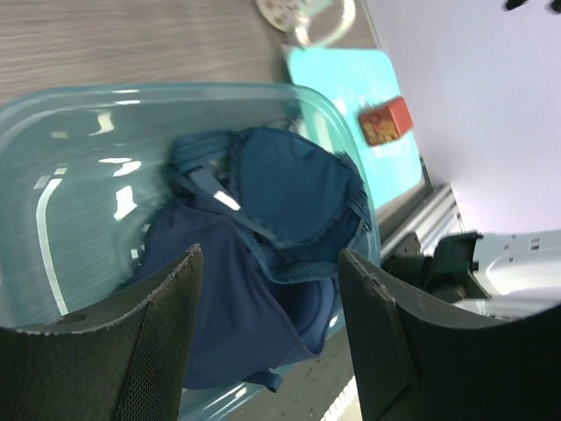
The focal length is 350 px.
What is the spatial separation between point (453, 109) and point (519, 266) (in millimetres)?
410

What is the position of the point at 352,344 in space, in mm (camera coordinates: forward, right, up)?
(125, 26, -48)

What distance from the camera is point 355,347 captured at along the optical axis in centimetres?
12.1

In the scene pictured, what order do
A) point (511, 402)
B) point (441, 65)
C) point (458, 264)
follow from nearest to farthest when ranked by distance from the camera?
point (511, 402), point (458, 264), point (441, 65)

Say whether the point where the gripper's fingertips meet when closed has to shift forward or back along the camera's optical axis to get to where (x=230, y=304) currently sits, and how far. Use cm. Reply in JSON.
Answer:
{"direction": "forward", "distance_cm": 14.4}

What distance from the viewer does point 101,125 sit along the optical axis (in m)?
0.255

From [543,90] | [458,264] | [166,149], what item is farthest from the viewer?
[543,90]

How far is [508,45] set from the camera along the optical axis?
58.3 cm

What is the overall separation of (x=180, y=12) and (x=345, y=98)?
260 mm

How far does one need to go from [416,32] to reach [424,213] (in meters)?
0.351

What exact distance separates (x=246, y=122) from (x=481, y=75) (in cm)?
50.9

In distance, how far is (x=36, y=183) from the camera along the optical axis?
0.248m

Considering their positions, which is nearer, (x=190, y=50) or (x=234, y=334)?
(x=234, y=334)

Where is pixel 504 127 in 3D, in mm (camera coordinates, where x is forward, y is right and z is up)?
(640, 419, 159)

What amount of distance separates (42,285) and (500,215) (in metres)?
0.789

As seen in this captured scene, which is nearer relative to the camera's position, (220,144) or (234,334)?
(234,334)

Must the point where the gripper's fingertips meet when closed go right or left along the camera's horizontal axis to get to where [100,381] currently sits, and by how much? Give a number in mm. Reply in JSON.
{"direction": "left", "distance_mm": 29}

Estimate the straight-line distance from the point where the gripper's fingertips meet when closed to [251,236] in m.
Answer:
0.189

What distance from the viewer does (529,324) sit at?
42 mm

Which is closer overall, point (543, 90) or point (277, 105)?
point (277, 105)

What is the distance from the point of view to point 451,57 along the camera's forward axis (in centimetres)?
64.3

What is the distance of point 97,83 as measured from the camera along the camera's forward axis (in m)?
0.301

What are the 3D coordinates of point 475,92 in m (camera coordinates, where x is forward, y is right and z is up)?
(0.644, 0.367, 0.226)

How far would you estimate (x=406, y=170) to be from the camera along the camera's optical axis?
0.623 meters

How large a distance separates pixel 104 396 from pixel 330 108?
1.210 ft

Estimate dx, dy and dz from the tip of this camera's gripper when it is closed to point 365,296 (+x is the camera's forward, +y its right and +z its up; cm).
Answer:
(-4.1, 3.0, -0.8)

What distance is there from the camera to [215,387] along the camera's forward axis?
0.267m
